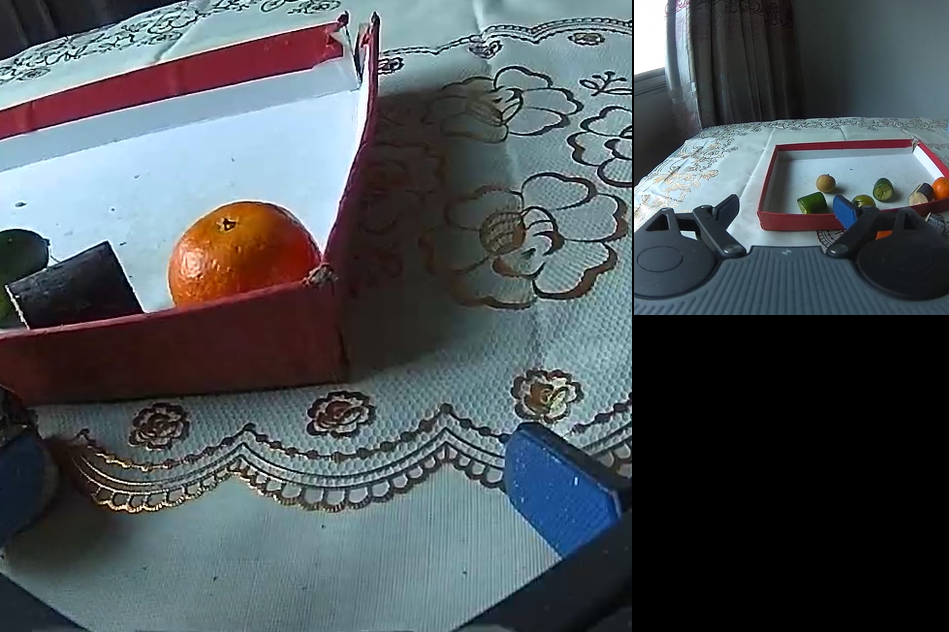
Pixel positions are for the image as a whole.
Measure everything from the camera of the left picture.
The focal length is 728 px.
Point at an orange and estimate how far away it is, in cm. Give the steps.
Location: (245, 251)
Edges: (168, 265), (308, 232)
Span in the image = √((308 − 168)² + (265 − 232)²) = 144 px
Physical span ≈ 4.1 cm
Distance from the camera = focal length × physical span / span in the image = 728 × 4.1 / 144 = 20.7 cm
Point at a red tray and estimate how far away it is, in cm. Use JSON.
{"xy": [127, 361], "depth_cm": 19.3}
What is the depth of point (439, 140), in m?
0.28
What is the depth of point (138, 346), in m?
0.19
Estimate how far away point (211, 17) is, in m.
0.52
